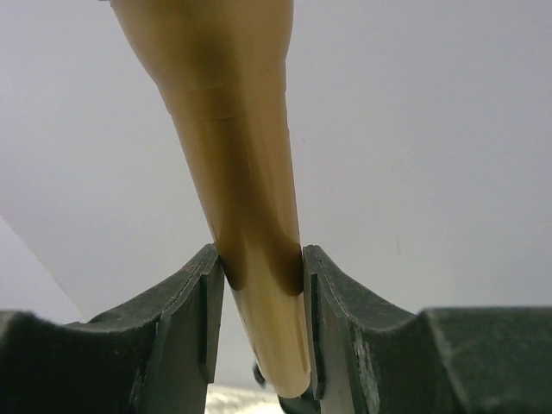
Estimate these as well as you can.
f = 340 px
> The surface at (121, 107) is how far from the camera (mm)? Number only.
416
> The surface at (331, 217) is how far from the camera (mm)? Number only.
397
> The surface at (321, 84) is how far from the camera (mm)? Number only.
325
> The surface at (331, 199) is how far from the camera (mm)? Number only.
385
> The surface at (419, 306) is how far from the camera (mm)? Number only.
418
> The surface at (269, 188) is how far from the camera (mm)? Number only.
111
